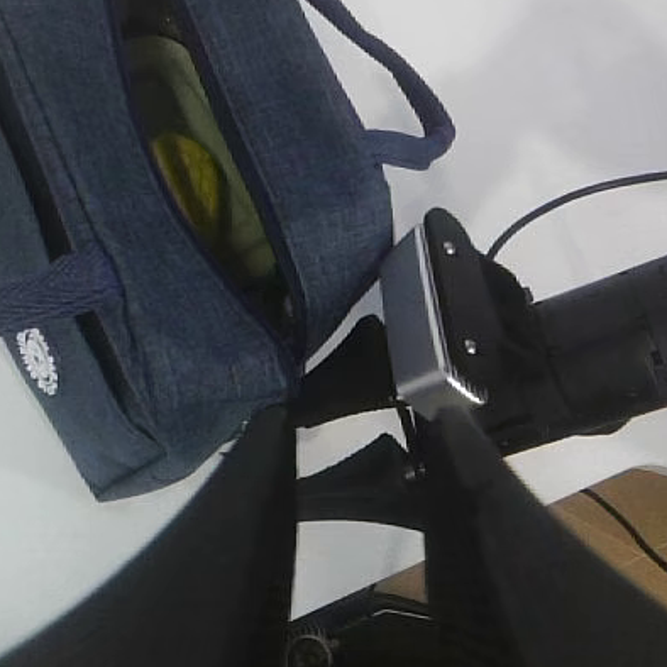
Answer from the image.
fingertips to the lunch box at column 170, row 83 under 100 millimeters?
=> no
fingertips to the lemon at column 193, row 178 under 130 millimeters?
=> no
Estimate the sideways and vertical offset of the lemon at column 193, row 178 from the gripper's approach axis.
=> left 71 millimeters, down 25 millimeters
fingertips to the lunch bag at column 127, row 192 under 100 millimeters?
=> no
